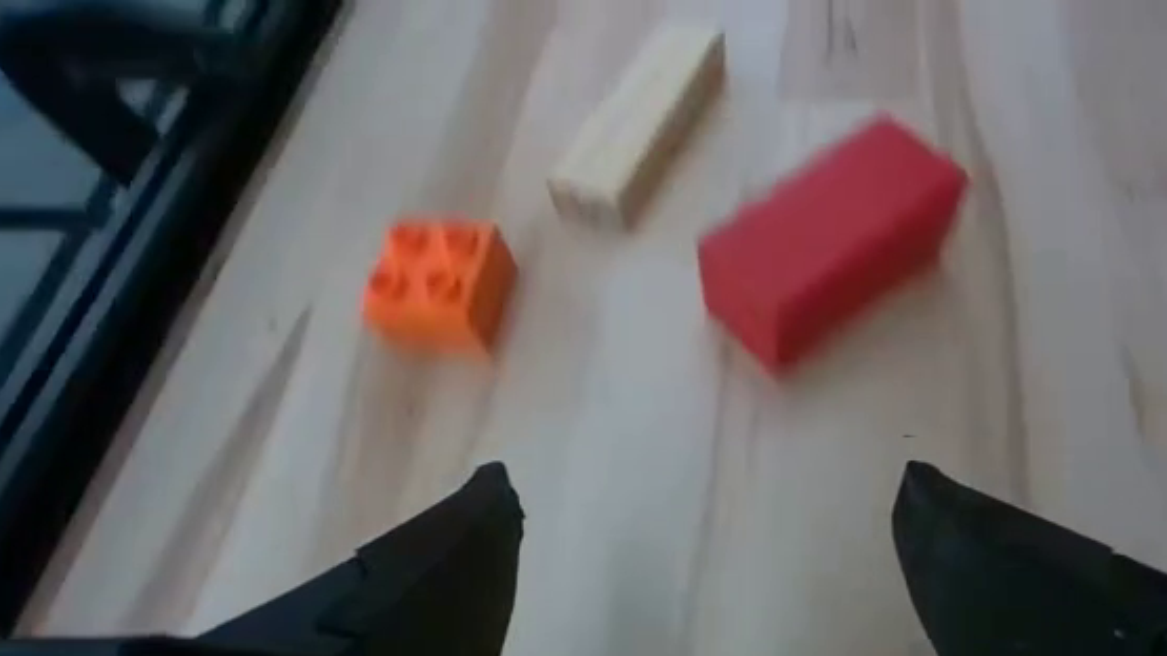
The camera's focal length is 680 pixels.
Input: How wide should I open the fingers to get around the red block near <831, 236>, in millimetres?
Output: 38 millimetres
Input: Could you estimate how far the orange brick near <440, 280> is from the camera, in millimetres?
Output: 181 millimetres
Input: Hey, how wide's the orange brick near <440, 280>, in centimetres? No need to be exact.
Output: 4 centimetres
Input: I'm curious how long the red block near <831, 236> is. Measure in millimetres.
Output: 67 millimetres
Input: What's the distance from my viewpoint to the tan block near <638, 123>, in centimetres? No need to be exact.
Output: 21 centimetres
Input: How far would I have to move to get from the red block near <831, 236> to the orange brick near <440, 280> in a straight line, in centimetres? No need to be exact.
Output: 10 centimetres
